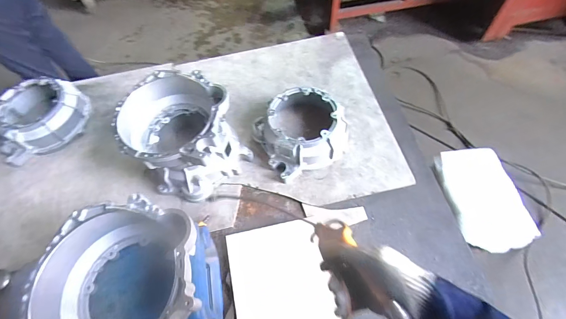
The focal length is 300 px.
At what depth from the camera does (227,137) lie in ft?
3.481

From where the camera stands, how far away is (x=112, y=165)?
3.631ft

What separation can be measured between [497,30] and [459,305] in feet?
6.683

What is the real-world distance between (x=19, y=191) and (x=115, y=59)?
1496mm

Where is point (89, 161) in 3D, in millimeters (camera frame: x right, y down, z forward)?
(-709, 9, 1114)

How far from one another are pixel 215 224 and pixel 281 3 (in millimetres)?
1806

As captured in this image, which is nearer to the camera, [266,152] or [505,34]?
[266,152]

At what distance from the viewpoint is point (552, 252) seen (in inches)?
41.76

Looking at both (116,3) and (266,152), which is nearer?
(266,152)

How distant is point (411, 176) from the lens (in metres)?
1.007

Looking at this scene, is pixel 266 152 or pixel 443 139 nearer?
pixel 266 152

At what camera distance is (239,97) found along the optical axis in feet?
3.886

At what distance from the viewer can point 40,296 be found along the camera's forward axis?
597 mm

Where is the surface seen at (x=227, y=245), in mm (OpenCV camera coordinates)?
(-171, 261, 926)

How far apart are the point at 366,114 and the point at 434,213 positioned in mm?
424

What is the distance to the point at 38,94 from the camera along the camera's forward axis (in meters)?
1.212

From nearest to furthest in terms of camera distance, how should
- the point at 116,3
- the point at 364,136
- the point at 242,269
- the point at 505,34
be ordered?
the point at 242,269
the point at 364,136
the point at 505,34
the point at 116,3

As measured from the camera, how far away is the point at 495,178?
1.078 meters

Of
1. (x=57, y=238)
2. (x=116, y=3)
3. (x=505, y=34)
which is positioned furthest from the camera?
(x=116, y=3)

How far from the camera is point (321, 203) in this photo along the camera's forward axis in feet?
3.287

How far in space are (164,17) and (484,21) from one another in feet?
6.757

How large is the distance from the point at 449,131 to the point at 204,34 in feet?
5.219

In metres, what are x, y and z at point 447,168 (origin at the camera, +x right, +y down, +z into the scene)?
(0.722, 0.041, 1.330)
